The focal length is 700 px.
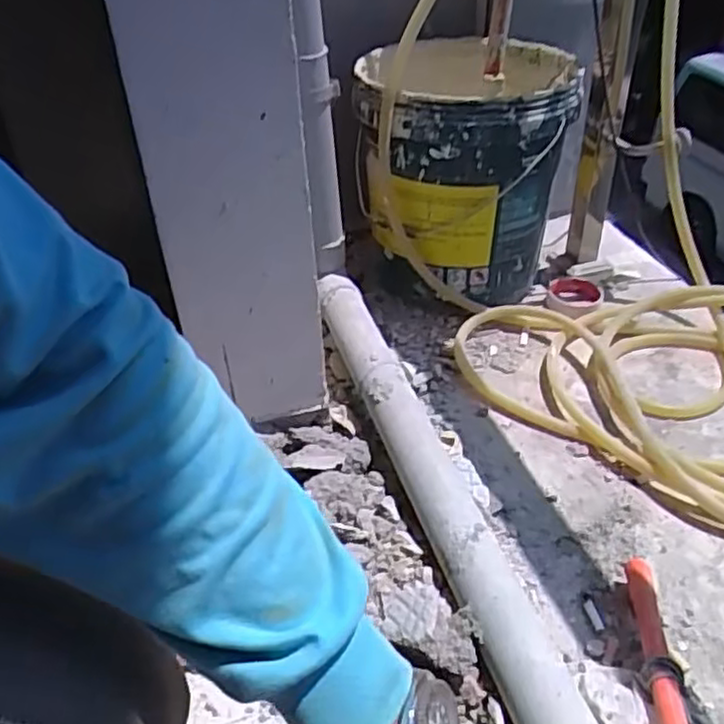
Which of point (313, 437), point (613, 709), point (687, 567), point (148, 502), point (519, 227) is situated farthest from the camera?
point (519, 227)

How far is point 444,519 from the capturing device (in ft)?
2.12

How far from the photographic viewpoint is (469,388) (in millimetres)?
932

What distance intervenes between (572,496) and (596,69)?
0.62m

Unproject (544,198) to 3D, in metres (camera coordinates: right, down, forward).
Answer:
(0.253, -0.227, 0.973)

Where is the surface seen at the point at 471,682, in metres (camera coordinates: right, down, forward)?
(0.090, 0.263, 0.577)

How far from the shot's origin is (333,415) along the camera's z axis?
0.86 m

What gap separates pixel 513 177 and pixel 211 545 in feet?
2.41

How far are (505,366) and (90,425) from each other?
0.74 meters

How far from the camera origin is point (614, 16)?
98.8 centimetres

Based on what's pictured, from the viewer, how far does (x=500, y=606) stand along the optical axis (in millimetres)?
590

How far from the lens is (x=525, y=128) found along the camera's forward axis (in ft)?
2.89

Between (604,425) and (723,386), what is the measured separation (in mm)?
183

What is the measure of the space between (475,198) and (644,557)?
48.3cm

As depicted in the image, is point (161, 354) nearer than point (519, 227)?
Yes

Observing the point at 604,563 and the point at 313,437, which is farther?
the point at 313,437

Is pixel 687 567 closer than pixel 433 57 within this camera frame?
Yes

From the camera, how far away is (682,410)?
888mm

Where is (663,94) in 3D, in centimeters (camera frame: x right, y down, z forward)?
(42.0, -37.2, 97.7)

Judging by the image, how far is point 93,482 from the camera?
285 mm

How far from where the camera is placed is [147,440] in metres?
0.29

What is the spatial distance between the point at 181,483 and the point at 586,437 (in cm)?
66.0

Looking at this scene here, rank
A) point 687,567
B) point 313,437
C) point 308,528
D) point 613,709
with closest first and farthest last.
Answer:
point 308,528 < point 613,709 < point 687,567 < point 313,437
